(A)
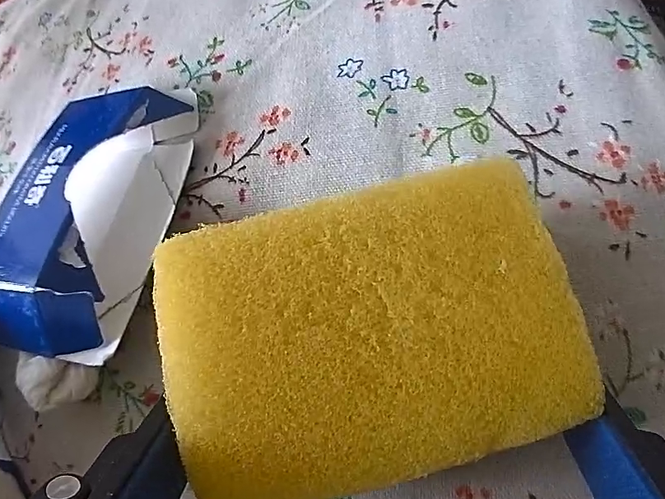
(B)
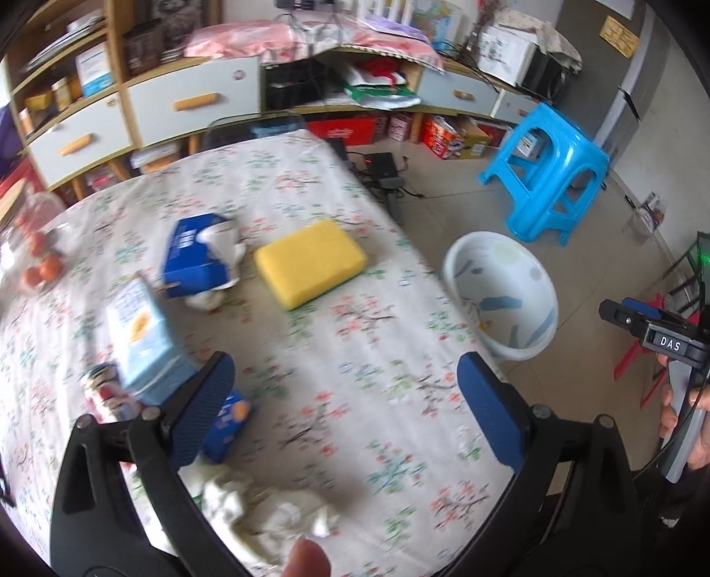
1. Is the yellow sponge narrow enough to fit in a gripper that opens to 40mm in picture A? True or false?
False
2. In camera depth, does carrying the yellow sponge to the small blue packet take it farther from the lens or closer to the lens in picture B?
Closer
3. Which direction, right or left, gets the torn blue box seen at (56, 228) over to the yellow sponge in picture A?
Right
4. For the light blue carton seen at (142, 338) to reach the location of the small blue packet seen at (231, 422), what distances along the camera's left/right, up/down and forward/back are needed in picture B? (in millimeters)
Right by 65mm, then down by 59mm, then forward by 9mm
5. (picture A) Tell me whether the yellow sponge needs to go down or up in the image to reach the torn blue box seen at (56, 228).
Up
